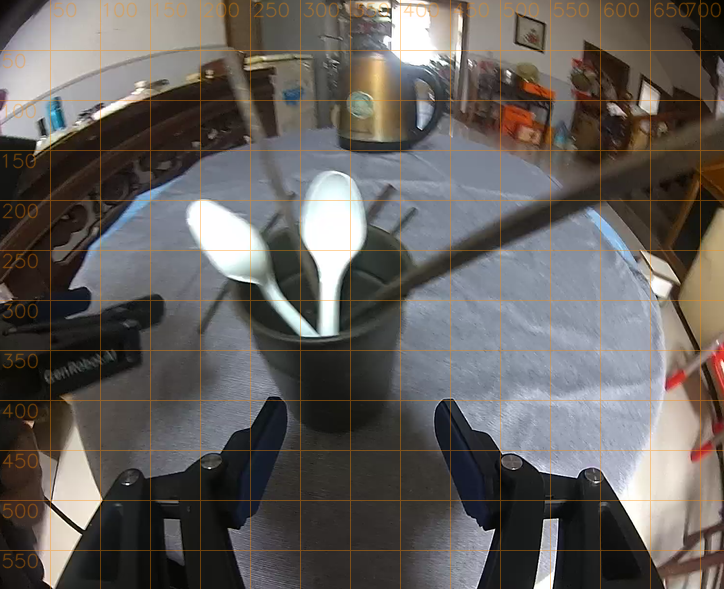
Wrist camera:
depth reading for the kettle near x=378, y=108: 17.9 inches
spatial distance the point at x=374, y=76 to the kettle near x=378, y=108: 2.5 inches
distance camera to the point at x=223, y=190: 16.6 inches
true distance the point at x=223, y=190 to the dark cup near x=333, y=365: 16.5 inches
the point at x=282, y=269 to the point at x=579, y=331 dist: 10.1 inches
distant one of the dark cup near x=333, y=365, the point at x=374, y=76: The point at x=374, y=76
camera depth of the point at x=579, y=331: 8.8 inches
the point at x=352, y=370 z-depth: 4.7 inches
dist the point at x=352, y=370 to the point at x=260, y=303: 2.1 inches
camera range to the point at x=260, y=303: 5.3 inches
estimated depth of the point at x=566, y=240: 13.0 inches
